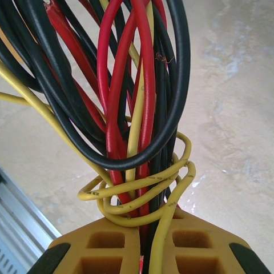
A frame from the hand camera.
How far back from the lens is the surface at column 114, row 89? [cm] The surface at column 114, row 89 sits about 7 cm away.
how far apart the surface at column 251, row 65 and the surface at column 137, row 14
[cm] Roughly 20 cm in a straight line.
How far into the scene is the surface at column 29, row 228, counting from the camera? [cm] Approximately 34 cm.
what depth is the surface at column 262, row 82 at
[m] 0.22 m.
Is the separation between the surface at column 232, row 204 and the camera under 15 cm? no
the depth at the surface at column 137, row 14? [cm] Looks like 7 cm.
